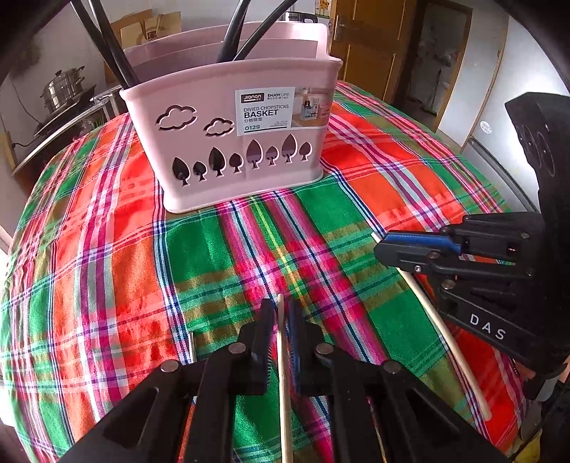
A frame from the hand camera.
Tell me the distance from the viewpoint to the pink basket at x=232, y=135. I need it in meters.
roughly 0.13 meters
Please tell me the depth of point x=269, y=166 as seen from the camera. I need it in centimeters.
roughly 16 centimeters
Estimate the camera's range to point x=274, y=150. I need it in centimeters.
roughly 15 centimeters
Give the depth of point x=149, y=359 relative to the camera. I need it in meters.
roughly 0.10 meters
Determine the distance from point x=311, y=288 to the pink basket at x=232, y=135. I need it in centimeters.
roughly 11 centimeters
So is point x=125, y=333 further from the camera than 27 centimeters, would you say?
no
